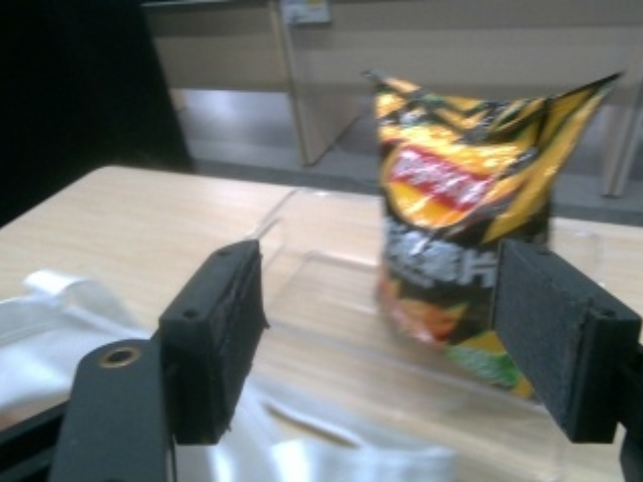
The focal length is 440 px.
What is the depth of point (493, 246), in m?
0.223
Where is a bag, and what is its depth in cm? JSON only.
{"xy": [471, 211], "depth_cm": 23.5}
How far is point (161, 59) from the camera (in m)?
1.836
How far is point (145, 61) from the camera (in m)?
1.288
